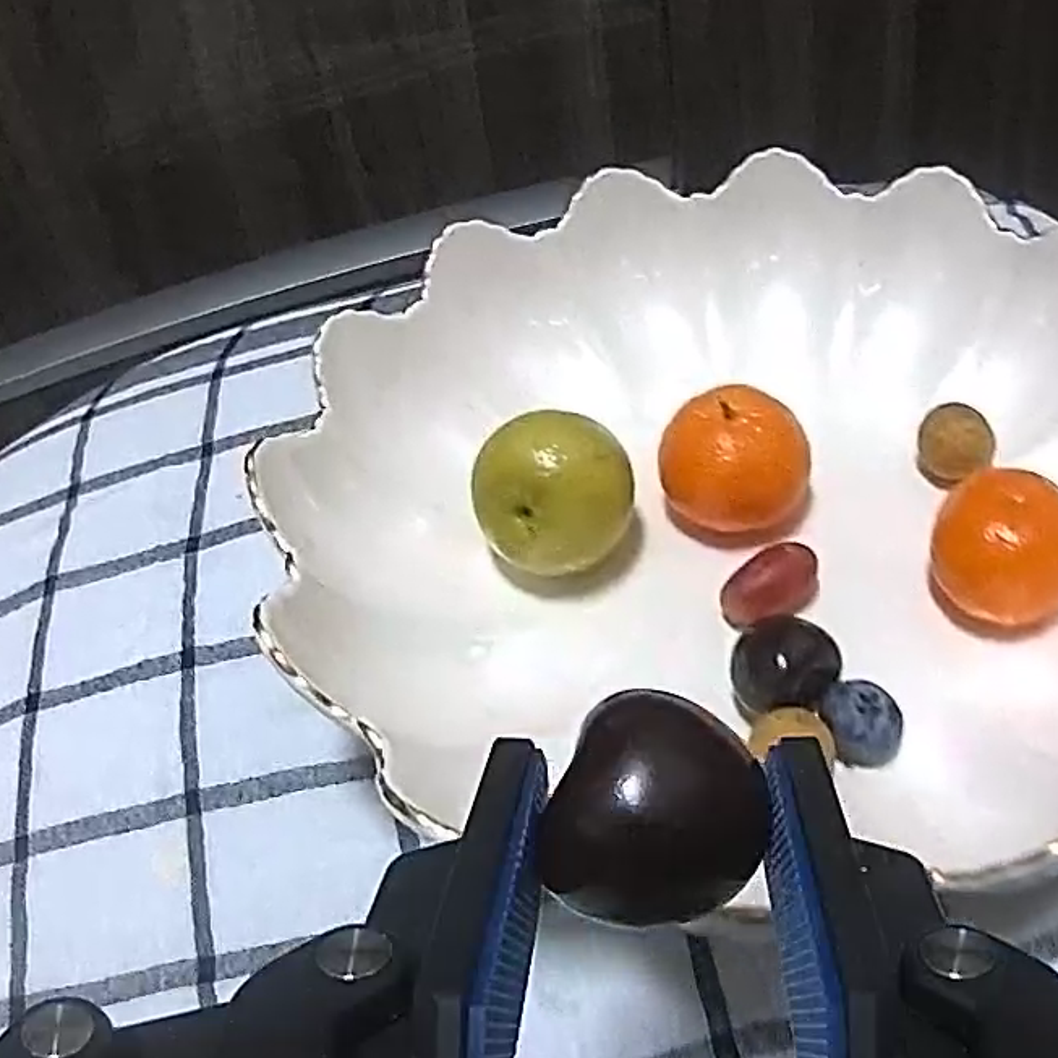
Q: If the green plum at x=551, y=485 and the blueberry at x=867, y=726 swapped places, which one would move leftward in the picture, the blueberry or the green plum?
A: The blueberry.
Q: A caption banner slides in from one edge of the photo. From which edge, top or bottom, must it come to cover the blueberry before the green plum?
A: Bottom.
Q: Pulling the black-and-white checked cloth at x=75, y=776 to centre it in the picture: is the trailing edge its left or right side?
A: Left.
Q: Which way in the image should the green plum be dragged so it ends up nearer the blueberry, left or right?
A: Right.
